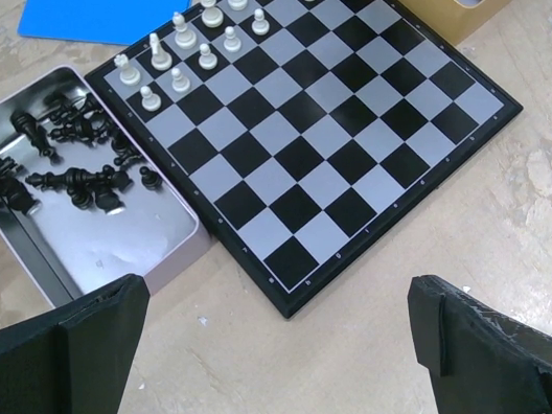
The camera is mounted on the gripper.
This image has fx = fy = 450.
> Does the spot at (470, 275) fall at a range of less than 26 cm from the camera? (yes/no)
No
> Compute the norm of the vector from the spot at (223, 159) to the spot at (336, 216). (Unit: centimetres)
10.6 cm
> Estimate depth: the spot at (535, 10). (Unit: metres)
0.443 m
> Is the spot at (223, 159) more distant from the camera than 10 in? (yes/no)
Yes
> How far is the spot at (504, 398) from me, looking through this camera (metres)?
0.083 m
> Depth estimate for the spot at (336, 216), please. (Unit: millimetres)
360 mm
